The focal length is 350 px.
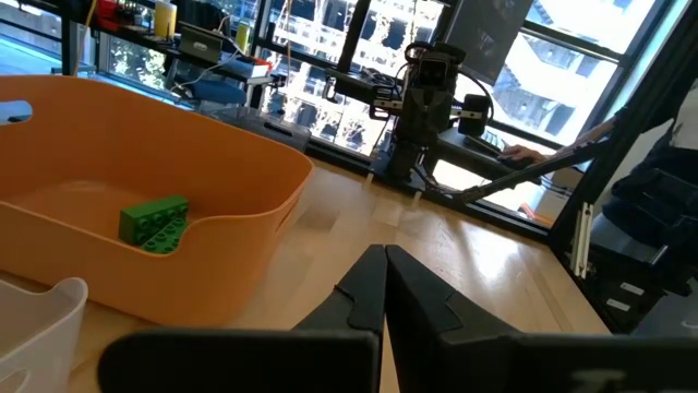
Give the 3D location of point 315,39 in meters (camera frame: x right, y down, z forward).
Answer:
(-0.350, -1.529, 3.360)

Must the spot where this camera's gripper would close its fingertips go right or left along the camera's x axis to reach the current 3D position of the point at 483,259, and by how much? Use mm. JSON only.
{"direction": "right", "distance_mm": 210}

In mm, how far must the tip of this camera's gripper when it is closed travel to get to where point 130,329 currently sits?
252

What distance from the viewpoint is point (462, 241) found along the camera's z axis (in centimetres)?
62.4

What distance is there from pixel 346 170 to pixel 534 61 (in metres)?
3.309

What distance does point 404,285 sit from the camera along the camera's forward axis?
78 millimetres

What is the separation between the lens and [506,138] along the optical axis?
3523 mm

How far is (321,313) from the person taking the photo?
0.065m

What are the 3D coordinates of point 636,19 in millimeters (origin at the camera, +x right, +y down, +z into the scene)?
(2478, -1577, 3047)

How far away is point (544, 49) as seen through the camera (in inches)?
128.23

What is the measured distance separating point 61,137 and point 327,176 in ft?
1.391

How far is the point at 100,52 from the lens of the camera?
137.89 inches

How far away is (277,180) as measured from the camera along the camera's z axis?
1.284 ft

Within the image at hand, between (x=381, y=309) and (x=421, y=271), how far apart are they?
22 millimetres

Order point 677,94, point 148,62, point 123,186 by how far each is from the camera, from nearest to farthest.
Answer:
point 123,186, point 677,94, point 148,62

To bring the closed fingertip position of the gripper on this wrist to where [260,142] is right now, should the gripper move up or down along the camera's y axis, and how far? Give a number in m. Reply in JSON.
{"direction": "up", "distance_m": 0.082}

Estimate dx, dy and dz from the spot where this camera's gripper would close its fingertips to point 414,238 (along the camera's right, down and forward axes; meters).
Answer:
(0.092, 0.043, 0.465)

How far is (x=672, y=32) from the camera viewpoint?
594 mm

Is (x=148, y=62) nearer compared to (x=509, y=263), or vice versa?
(x=509, y=263)

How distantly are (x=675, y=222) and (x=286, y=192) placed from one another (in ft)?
2.729

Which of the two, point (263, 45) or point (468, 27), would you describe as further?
point (263, 45)

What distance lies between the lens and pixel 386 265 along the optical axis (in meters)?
0.088

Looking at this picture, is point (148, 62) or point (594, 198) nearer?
point (594, 198)

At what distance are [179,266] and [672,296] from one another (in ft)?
3.152

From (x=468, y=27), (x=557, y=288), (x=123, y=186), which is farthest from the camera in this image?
(x=468, y=27)

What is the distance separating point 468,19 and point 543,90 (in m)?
2.805

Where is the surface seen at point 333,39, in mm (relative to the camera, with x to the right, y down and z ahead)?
(-182, -1518, 3335)
